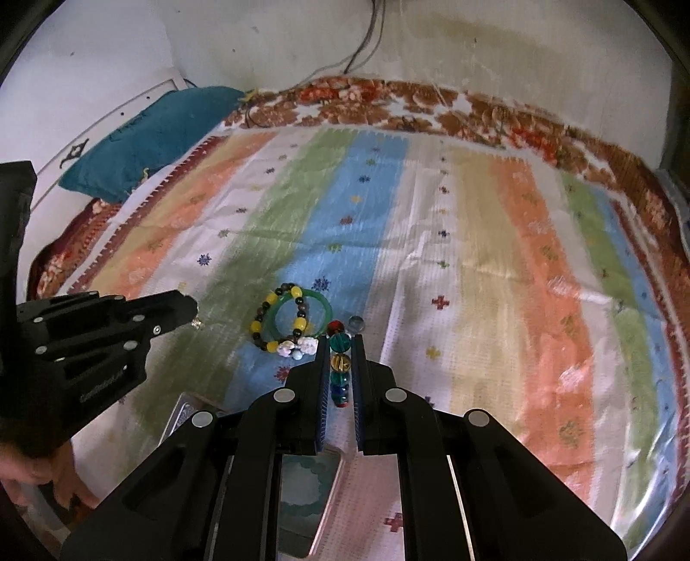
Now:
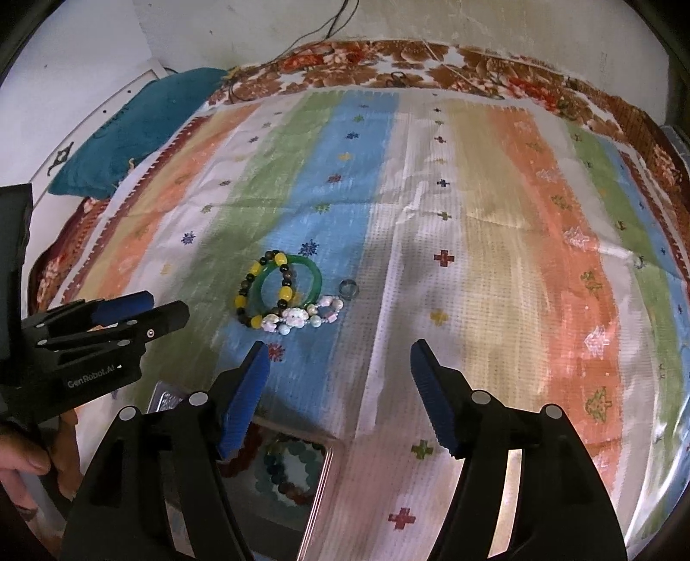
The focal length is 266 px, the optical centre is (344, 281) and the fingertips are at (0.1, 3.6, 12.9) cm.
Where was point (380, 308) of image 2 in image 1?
[383, 343]
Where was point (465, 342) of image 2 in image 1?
[455, 375]
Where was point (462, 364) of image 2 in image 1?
[451, 393]
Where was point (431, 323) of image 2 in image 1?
[426, 358]
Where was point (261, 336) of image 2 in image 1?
[275, 360]
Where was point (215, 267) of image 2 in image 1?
[231, 292]
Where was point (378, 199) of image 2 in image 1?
[385, 244]
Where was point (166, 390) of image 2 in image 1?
[187, 401]
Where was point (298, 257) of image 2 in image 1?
[311, 291]
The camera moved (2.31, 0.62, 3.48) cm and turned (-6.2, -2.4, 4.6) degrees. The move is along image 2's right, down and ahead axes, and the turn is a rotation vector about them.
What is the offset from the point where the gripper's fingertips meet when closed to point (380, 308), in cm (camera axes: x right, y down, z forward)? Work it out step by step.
Match in image 1: (383, 343)
Lens distortion: too large to triangulate
Depth ≈ 23.4 cm
Right of the camera = (x - centre x) * depth / focal length = (380 - 344) * 23.4 / 266 = 3.2 cm
Down from the camera = (y - centre y) * depth / focal length = (308 - 281) * 23.4 / 266 = 2.4 cm
Offset = (right, down, depth) - fingertips = (3.2, 2.4, 23.4) - (0.1, 3.6, 12.9) = (3.1, -1.2, 10.5) cm
Between the fingers? no
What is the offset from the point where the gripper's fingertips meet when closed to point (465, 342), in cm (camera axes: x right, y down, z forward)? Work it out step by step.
Match in image 1: (455, 375)
Lens distortion: too large to triangulate
Depth ≈ 20.6 cm
Right of the camera ≈ 10.4 cm
Down from the camera ≈ 5.2 cm
Offset = (right, down, depth) - fingertips = (10.4, 5.2, 20.6) - (0.1, 3.6, 12.9) = (10.3, 1.6, 7.7) cm
Between the fingers? no
